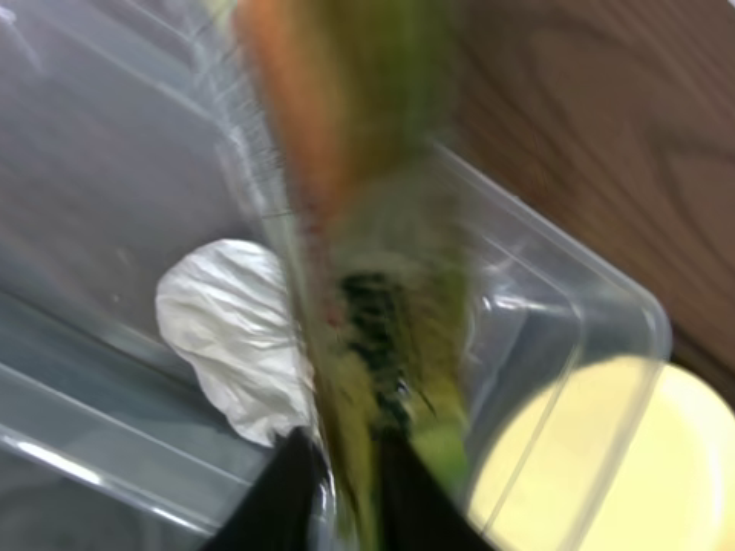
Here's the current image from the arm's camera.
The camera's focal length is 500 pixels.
the spot at (287, 120) depth from viewpoint: 9.0 inches.
the spot at (6, 196) observed depth: 8.2 inches.
farther object (the spot at (196, 72) | the spot at (672, 433)): The spot at (672, 433).
the spot at (527, 161) depth from viewpoint: 11.1 inches.
the spot at (610, 144) distance to camera: 11.7 inches.
the spot at (679, 293) depth (from camera): 12.3 inches.
distance between the spot at (6, 196) and the spot at (672, 433): 14.7 inches.
real distance the spot at (610, 144) to the spot at (527, 161): 2.2 inches.
